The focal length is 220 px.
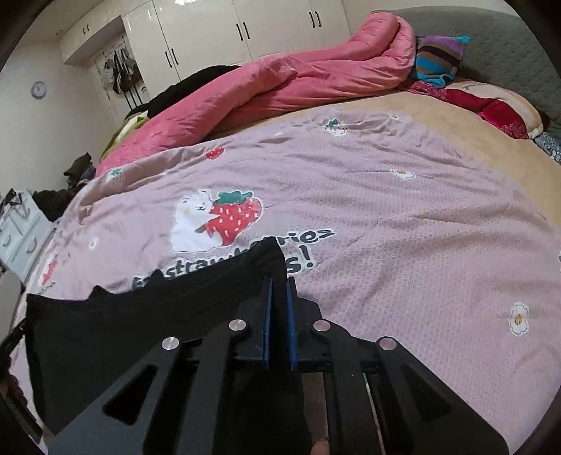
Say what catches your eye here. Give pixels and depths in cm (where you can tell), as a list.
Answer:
- grey headboard (508, 46)
- bedspread (403, 245): 17.2 cm

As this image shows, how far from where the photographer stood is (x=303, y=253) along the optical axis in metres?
0.207

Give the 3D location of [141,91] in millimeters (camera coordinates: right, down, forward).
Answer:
(-1838, -1845, 1988)

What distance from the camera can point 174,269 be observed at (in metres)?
0.236

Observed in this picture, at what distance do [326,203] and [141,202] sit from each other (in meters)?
0.369

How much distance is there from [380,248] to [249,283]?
0.119 metres

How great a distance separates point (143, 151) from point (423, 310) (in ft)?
2.317

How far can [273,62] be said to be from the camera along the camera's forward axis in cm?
59.5

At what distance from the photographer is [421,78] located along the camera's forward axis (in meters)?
0.638

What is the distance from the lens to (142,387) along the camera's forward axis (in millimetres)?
44

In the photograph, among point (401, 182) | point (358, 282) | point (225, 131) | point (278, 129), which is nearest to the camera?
point (358, 282)

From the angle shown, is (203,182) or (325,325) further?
(203,182)

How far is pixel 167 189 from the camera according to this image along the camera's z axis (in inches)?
15.84

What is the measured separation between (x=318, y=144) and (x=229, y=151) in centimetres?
20.5

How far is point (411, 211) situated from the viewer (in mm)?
201

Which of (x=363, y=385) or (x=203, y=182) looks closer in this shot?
(x=363, y=385)

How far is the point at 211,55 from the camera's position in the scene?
1623mm

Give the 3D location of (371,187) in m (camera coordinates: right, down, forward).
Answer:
(0.118, -0.053, 0.251)
